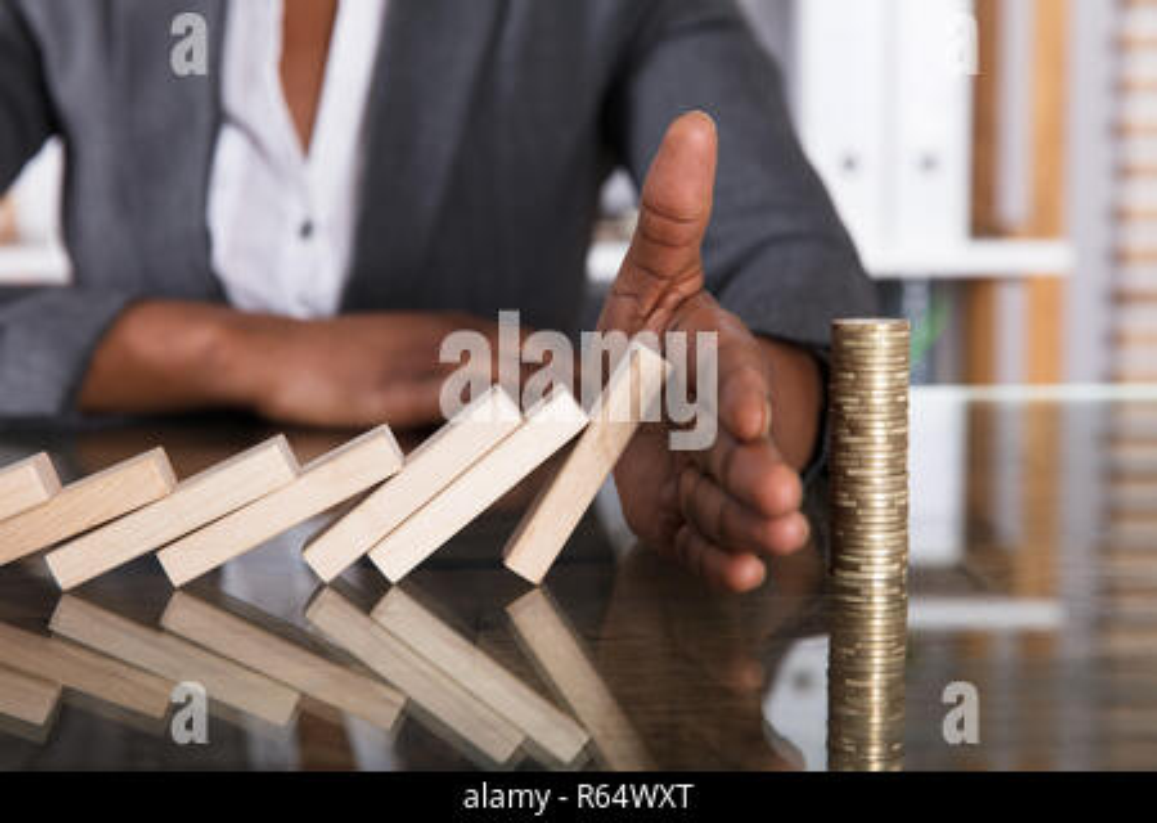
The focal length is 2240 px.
**Question:** How much deeper does point (813, 428) sit in the image than the wooden domino block at (176, 513)? Answer in a sentence.
**Answer:** Relative to the camera, point (813, 428) is deeper than the wooden domino block at (176, 513) by 7.5 inches.

**Question:** Please verify whether the lens is less than 10 inches from point (320, 484). (yes/no)
**Answer:** no

**Question:** depth check: point (885, 569) vs point (708, 703), which is farther
Answer in a sentence.
**Answer:** Checking point (885, 569) against point (708, 703), the farther from the camera turns out to be point (885, 569).

**Question:** need distance the wooden domino block at (176, 513) to point (813, 428)
Answer in a sentence.
**Answer:** The distance from the wooden domino block at (176, 513) to point (813, 428) is 10.7 inches.

